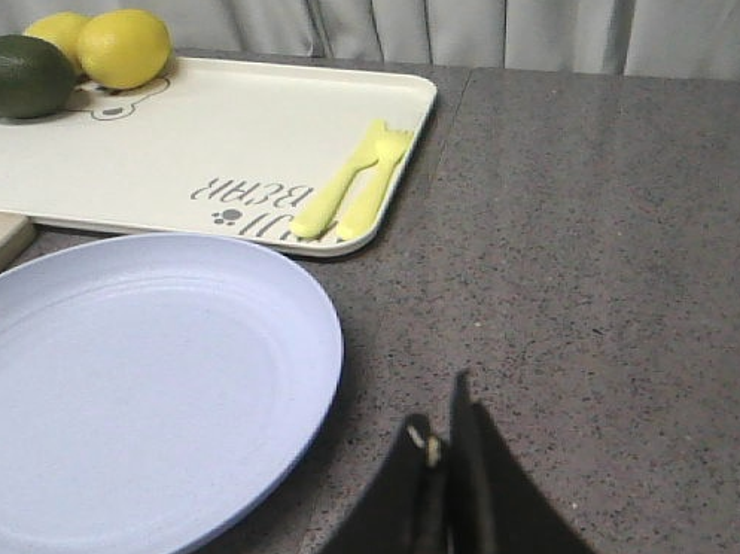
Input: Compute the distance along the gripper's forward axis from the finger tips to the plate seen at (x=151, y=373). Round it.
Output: approximately 10 in
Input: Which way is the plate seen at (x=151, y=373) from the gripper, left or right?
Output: left
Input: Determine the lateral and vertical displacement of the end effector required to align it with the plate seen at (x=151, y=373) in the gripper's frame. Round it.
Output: left 6 in, then down 5 in
